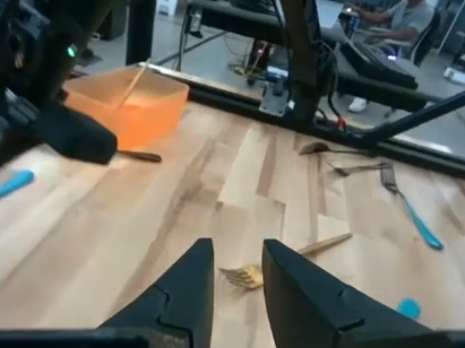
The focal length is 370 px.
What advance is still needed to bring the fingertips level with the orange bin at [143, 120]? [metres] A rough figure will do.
0.43
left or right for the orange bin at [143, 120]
left
